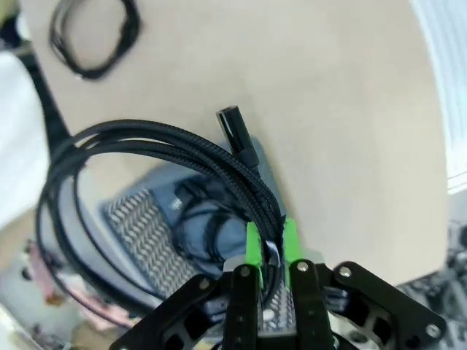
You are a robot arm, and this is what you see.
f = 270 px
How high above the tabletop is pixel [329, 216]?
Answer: It's 0.0 cm up.
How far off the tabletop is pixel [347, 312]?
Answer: Its height is 28.6 cm.
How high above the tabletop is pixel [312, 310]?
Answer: Its height is 29.9 cm.
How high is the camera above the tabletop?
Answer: It's 35.6 cm up.
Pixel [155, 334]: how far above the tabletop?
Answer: Its height is 31.4 cm.
